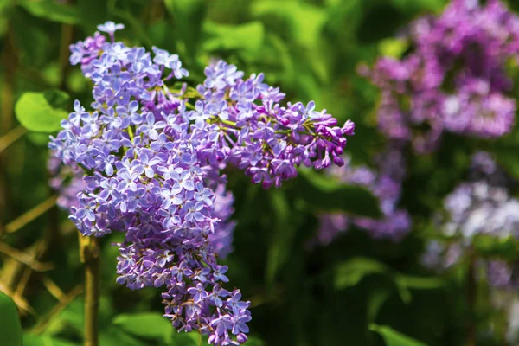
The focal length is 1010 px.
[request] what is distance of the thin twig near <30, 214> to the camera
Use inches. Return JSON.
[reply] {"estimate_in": 27.1}
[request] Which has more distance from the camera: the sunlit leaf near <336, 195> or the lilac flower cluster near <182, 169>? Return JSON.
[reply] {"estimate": "sunlit leaf"}
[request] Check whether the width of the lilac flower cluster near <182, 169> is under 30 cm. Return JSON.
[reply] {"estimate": true}
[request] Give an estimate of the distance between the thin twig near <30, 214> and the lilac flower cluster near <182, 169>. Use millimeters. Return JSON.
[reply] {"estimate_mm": 248}
